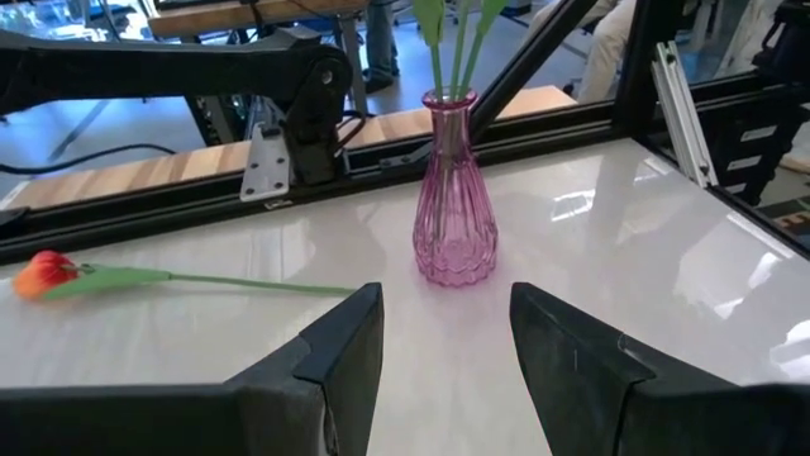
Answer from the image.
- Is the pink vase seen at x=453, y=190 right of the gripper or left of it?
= right
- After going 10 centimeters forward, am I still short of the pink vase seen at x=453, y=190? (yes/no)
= Yes
